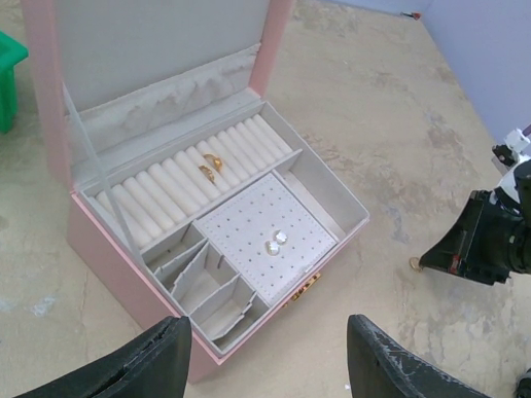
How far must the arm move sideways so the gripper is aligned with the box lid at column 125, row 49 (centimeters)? 10.5 cm left
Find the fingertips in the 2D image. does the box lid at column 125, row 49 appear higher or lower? higher
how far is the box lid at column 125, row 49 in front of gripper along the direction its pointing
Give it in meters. 0.221 m
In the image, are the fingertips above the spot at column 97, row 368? yes
